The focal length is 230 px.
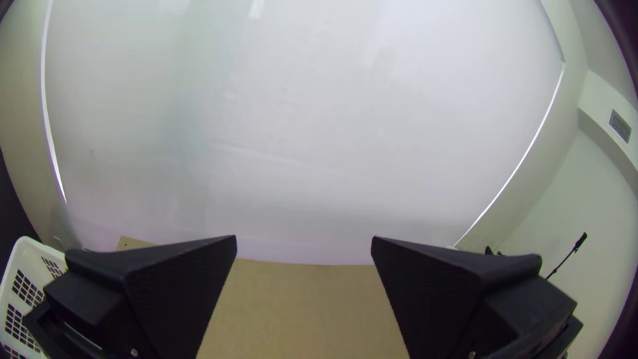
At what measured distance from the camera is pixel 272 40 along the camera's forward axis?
38.7cm

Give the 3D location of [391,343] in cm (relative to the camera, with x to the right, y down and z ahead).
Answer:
(25.4, 45.7, 50.4)

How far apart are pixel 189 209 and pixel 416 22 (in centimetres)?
76.8

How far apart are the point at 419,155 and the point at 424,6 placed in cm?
42.6

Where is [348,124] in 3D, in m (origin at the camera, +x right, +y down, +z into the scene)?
(0.109, -0.142, 0.530)

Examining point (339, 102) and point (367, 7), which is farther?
point (339, 102)

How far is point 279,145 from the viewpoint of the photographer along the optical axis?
0.534 meters

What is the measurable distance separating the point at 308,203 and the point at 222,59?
442 mm

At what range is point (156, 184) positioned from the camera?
532 mm

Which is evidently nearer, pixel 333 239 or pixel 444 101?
pixel 444 101

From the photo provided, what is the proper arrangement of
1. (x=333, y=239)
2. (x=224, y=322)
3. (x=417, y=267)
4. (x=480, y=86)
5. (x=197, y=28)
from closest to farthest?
(x=417, y=267)
(x=197, y=28)
(x=224, y=322)
(x=480, y=86)
(x=333, y=239)

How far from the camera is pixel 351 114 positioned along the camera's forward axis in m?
0.514

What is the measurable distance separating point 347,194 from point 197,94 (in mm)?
480

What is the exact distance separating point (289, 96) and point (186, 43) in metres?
0.252

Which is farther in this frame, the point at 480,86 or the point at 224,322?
the point at 480,86

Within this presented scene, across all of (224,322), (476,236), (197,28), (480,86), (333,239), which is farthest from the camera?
(476,236)

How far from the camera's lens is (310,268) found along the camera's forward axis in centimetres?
64.3

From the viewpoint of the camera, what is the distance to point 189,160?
51.2cm

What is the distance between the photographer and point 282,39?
38.8 cm

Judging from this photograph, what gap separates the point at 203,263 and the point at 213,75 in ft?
1.447

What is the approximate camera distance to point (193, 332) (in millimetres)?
63

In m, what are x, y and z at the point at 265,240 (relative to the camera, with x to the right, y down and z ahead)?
(-0.123, 0.187, 0.728)

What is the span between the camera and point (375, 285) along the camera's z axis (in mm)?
667
